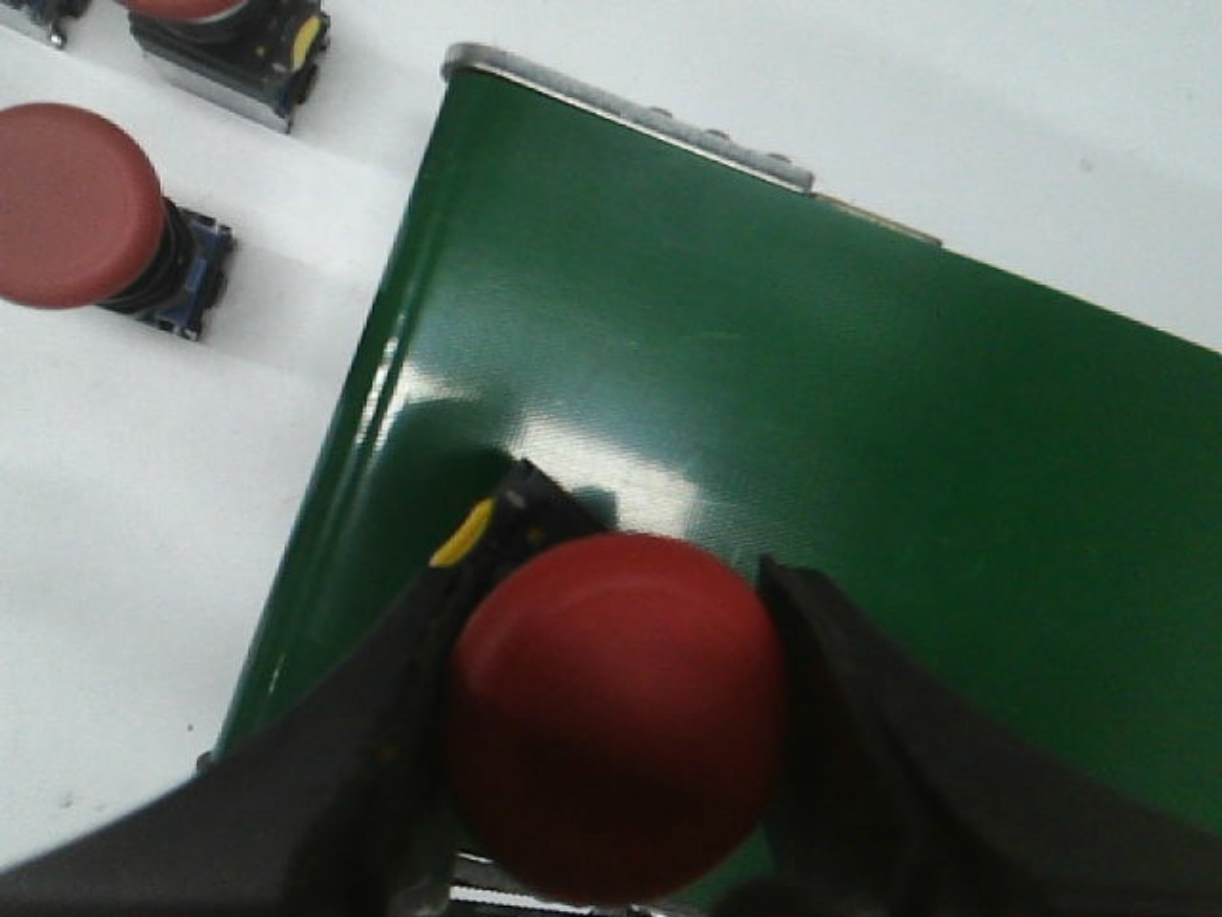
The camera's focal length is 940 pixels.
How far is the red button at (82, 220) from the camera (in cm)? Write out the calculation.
Actual span ≈ 3.6 cm
Edge pixels: (82, 109), (82, 304)
Span in pixels = 304 - 109 = 195 px
Distance = focal length * actual span / span in pixels = 940 * 3.6 / 195 = 17.4 cm
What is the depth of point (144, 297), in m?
0.21
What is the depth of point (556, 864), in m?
0.09
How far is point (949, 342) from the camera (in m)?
0.21
